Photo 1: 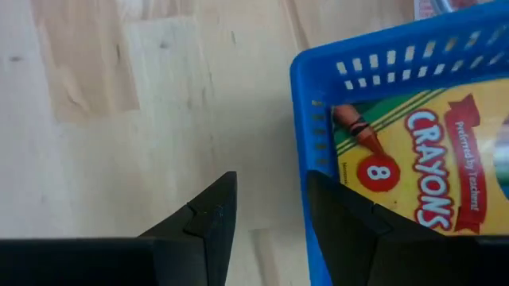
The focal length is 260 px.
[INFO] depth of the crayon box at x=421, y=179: 11 cm.
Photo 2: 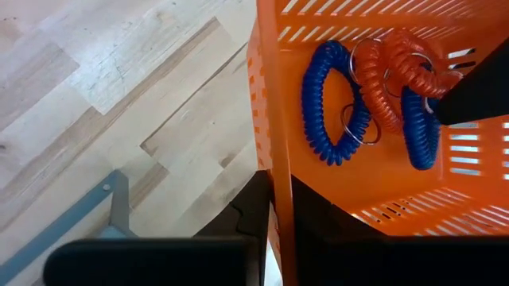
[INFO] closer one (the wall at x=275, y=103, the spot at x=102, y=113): The wall at x=275, y=103.
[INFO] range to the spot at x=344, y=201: 16 cm.
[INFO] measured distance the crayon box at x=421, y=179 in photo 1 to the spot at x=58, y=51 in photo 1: 19 cm.
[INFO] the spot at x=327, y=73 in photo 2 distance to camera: 14 cm.
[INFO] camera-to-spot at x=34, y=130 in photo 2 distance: 23 cm.
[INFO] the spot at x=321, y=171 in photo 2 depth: 15 cm.
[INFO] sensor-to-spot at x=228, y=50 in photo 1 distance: 15 cm.
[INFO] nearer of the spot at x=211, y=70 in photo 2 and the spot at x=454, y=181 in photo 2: The spot at x=454, y=181 in photo 2.
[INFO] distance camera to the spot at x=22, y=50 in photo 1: 14 cm.
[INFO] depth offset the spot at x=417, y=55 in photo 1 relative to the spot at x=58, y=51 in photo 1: -4 cm.
